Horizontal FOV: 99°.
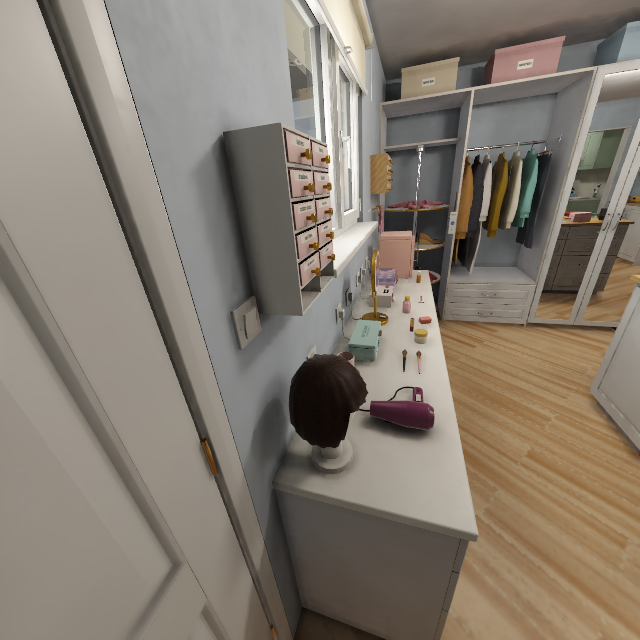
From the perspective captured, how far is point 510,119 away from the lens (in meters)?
2.653

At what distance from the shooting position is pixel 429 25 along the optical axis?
6.127 feet

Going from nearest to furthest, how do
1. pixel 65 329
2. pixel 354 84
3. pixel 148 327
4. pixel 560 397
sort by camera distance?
pixel 65 329 < pixel 148 327 < pixel 354 84 < pixel 560 397

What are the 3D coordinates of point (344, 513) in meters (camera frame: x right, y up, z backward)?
(0.064, -0.509, -0.716)

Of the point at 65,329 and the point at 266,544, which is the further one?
the point at 266,544

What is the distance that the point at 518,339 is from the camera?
269.6 cm

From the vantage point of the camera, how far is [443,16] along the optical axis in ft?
5.833

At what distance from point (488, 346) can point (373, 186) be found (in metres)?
1.841

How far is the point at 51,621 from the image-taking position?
287 millimetres

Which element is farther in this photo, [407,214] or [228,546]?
[407,214]

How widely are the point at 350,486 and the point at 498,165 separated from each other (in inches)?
123.40

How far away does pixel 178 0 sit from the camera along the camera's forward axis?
1.206 ft

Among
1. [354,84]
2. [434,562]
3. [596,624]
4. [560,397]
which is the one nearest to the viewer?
[434,562]

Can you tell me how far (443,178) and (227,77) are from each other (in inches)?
125.20

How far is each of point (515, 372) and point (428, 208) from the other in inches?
65.58

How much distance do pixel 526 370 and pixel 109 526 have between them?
9.076 ft

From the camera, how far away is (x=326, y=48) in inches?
43.41

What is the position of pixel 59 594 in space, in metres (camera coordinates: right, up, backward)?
(-0.280, -0.295, -0.293)

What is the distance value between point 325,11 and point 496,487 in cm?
214.2

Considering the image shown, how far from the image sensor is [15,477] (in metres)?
0.253

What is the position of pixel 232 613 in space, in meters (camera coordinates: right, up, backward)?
(-0.199, -0.668, -0.620)

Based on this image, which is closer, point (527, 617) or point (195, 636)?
point (195, 636)

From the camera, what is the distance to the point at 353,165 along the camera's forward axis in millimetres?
1718
